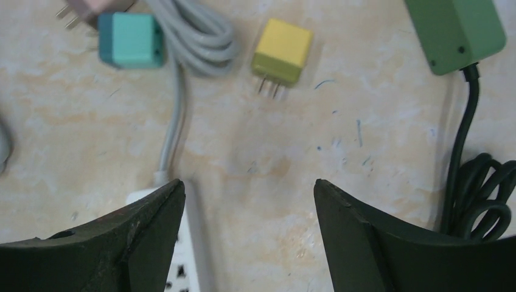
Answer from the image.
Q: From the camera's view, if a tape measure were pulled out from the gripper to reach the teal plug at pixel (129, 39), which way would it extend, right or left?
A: left
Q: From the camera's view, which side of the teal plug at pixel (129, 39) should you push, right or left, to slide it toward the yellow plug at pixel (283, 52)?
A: left
